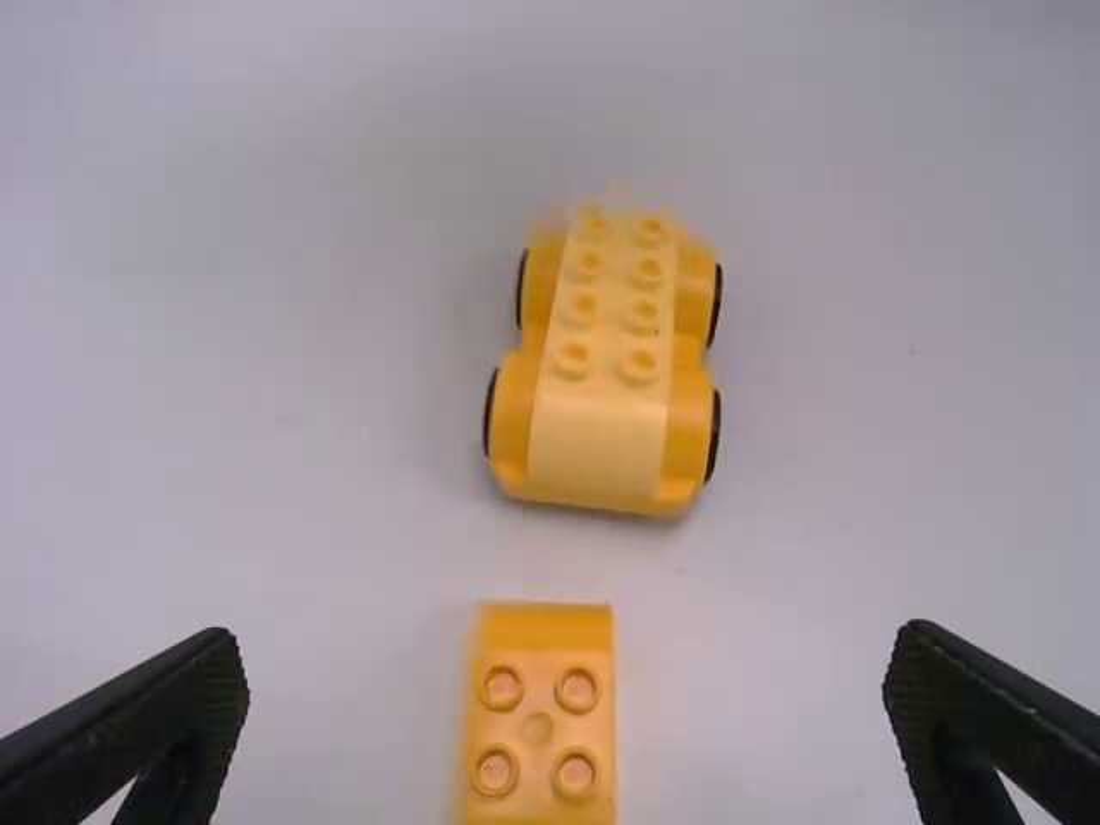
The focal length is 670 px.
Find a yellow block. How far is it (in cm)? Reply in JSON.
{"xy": [538, 715], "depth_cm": 13.4}
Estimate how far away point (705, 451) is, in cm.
16.4
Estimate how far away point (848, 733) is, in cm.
15.4
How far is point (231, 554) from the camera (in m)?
0.18
